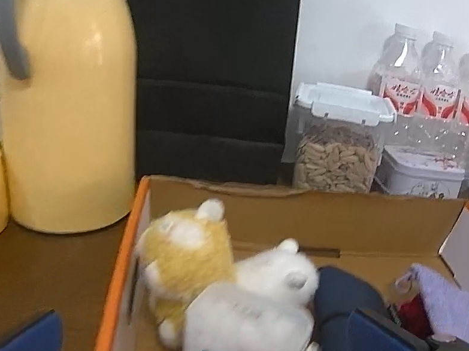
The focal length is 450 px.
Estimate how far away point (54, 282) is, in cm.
36.4
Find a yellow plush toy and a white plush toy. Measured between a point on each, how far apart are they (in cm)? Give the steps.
Yellow plush toy: at (187, 252), depth ≈ 25.7 cm
White plush toy: at (281, 272), depth ≈ 30.1 cm
Offset in the image plane ≈ 6.5 cm
Depth offset = 30.1 - 25.7 = 4.4 cm
Total distance = √(offset in the image plane² + depth offset²) = √(6.5² + 4.4²) = 7.8 cm
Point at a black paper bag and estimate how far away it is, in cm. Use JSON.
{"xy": [214, 41], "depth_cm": 48.5}
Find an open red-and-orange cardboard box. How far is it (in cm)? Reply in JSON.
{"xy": [335, 214], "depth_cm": 41.3}
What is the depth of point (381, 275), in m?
0.405
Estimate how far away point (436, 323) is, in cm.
27.6
